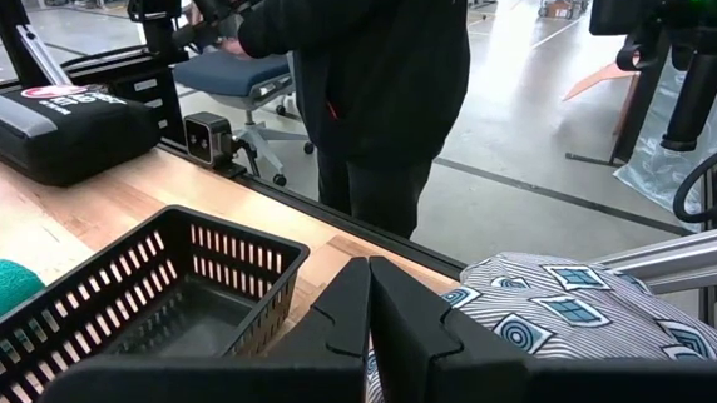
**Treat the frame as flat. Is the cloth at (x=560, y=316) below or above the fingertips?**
The cloth at (x=560, y=316) appears below the fingertips in the frame.

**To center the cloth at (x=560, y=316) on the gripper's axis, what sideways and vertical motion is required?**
It's 8.7 centimetres right and 4.9 centimetres down.

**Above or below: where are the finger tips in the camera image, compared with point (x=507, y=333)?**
In the camera image, the finger tips are above point (x=507, y=333).

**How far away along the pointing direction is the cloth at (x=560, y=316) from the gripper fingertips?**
4.7 centimetres from the fingertips.

